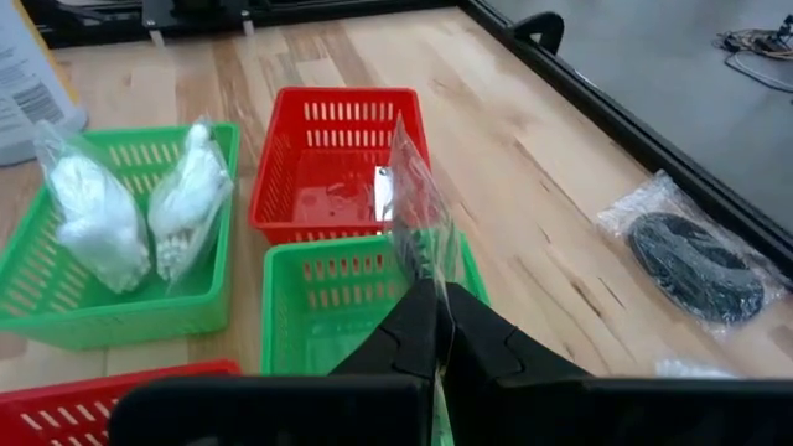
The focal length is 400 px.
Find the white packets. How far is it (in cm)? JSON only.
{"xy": [130, 203], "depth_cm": 24.9}
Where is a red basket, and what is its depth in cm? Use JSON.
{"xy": [335, 161], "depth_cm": 35.6}
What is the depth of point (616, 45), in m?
2.611
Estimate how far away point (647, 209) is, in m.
0.324
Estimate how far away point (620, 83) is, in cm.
228.6
